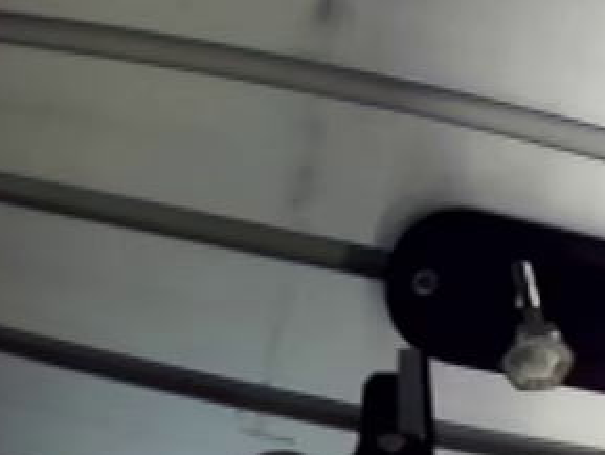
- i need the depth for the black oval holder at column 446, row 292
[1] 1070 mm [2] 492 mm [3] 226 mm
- [3] 226 mm
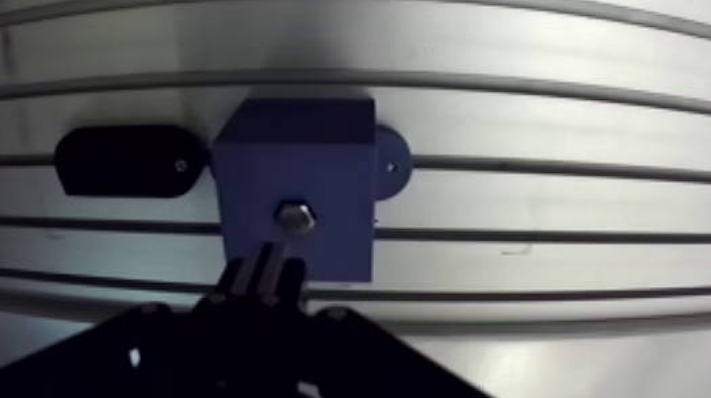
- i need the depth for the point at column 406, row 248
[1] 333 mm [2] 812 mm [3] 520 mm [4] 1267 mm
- [1] 333 mm
